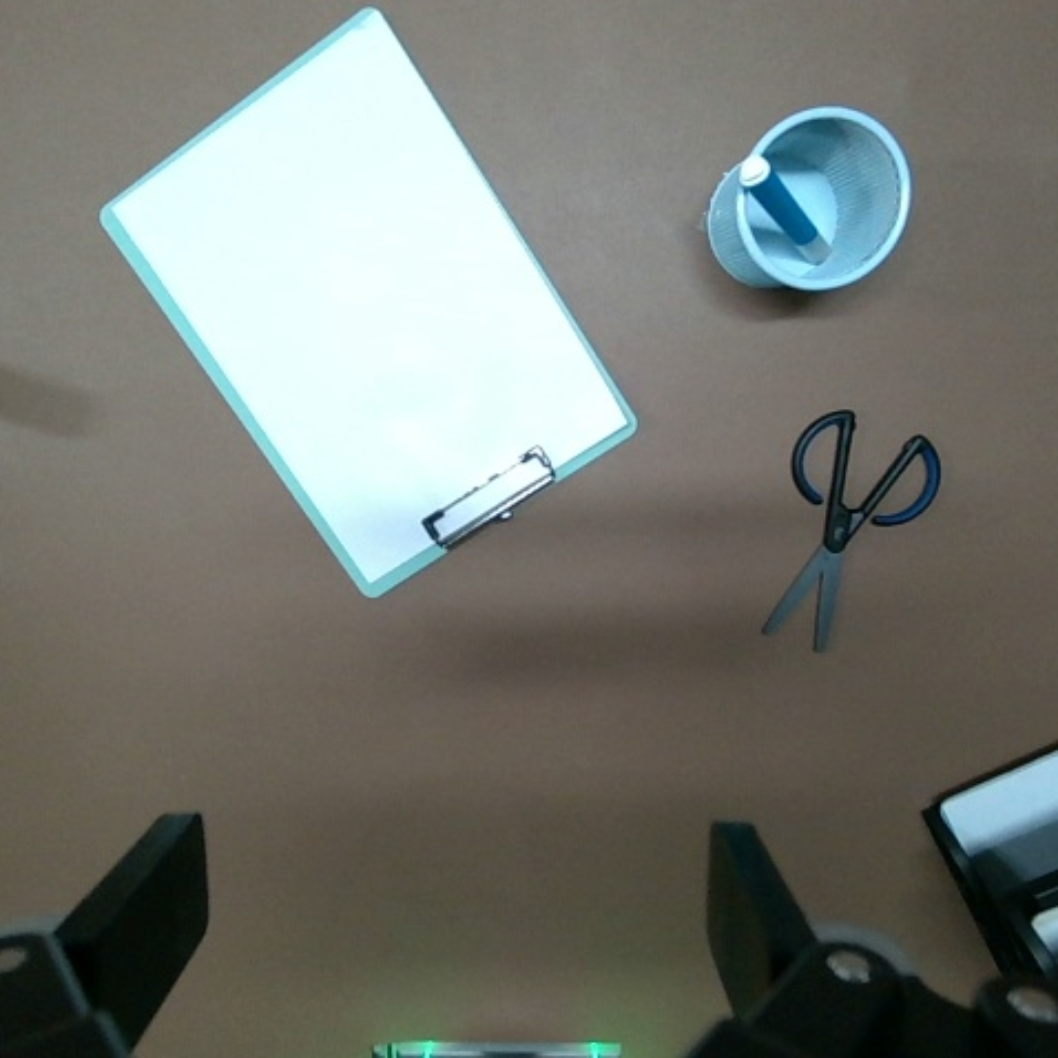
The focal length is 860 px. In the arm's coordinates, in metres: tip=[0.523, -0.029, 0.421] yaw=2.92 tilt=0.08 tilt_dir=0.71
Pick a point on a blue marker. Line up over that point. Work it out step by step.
Blue marker: pixel (780, 206)
Going straight down, the gripper lands at: (528, 505)
Error right in the picture ≈ 0.140 m
Error up in the picture ≈ 0.175 m
Picture right, in the arm's axes = (cos(yaw), sin(yaw)) = (cos(2.92), sin(2.92)) = (-0.976, 0.220)
Picture up, in the arm's axes = (-sin(yaw), cos(yaw)) = (-0.220, -0.976)
Move = error right × picture right + error up × picture up = 0.140 × (-0.976, 0.220) + 0.175 × (-0.220, -0.976) = (-0.175, -0.140) m
Target = tip + move = (0.523, -0.029) + (-0.175, -0.140) = (0.348, -0.169) m
Distance to move = √((-0.175)² + (-0.140)²) = 0.224 m
Lined up before moving (within 0.02 m)? 0.224 ≥ 0.02, so no
